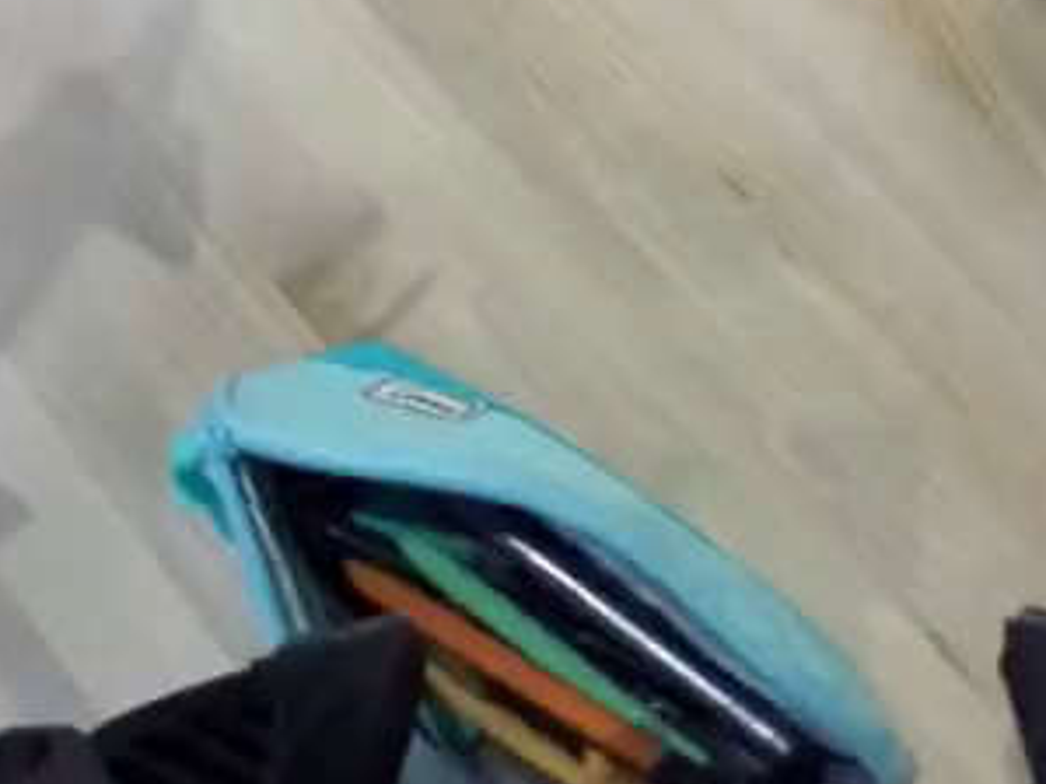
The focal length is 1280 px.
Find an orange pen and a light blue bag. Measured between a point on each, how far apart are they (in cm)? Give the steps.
Orange pen: pixel (491, 659), depth ~ 37.7 cm
Light blue bag: pixel (358, 414), depth ~ 37.6 cm
Difference across the image ~ 8.2 cm
Depth difference = 37.7 - 37.6 = 0.1 cm
Total distance = sqrt(difference across the image**2 + depth difference**2) = sqrt(8.2**2 + 0.1**2) = 8.2 cm
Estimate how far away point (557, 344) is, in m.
0.442
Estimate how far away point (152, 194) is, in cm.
46.6
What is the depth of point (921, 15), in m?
0.457
